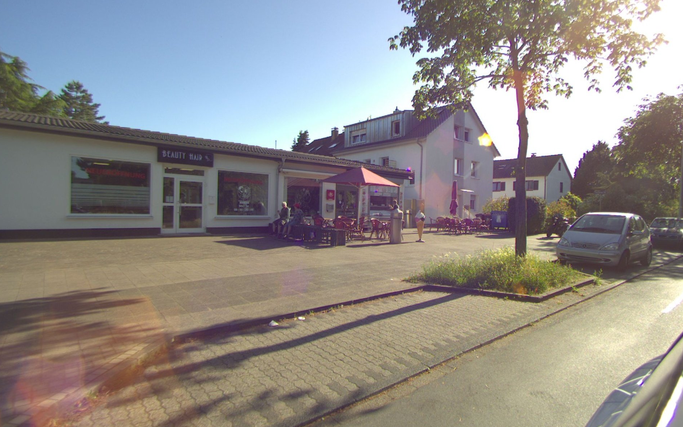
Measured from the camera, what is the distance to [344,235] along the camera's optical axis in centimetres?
1262

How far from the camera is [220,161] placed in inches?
567

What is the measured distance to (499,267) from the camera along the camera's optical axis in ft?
25.2

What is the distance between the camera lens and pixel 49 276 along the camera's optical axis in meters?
6.49

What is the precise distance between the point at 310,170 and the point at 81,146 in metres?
8.74

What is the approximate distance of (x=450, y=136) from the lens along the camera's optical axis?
91.9 feet

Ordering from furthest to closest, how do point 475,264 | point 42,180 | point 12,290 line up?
point 42,180, point 475,264, point 12,290

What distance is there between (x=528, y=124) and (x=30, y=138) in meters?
13.8

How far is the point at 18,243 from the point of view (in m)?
9.63

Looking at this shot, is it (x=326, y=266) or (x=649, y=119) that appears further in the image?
(x=649, y=119)

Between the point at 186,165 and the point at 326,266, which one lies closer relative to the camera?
the point at 326,266

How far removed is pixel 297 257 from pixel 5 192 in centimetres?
882

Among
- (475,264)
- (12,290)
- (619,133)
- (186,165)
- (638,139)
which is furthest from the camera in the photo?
(619,133)

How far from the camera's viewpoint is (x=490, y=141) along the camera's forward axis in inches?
1254

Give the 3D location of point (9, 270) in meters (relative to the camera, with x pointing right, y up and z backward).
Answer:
(-6.36, -1.05, -6.84)

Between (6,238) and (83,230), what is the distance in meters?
1.83

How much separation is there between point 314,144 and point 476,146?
63.7ft

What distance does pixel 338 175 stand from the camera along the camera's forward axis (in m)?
15.2

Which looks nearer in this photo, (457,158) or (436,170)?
(436,170)

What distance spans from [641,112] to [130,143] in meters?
30.0

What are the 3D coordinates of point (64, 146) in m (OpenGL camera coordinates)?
(-8.68, 2.01, -11.15)

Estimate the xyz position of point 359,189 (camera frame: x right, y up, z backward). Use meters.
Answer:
(0.97, 1.24, -19.25)

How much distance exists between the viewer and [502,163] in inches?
2067
